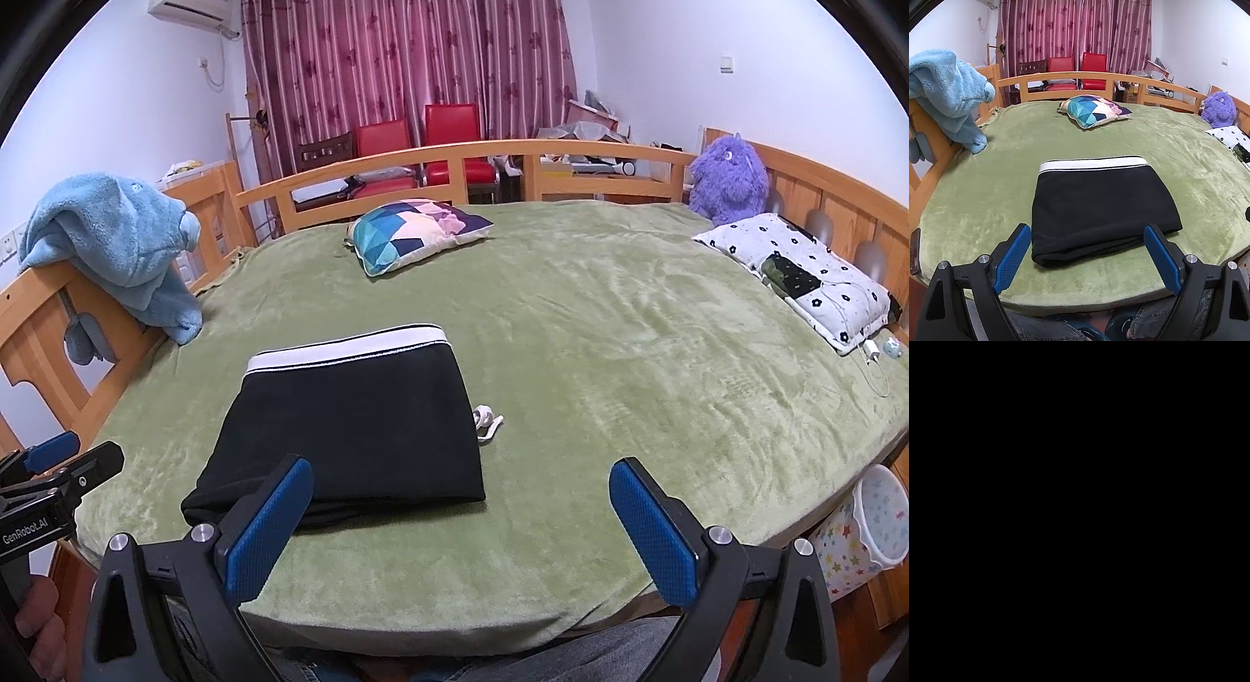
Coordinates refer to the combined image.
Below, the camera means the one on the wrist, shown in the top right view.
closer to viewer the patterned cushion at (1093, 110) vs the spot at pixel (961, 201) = the spot at pixel (961, 201)
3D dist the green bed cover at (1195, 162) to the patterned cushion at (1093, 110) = 55.8 cm
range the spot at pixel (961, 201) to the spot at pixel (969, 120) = 43.6 cm
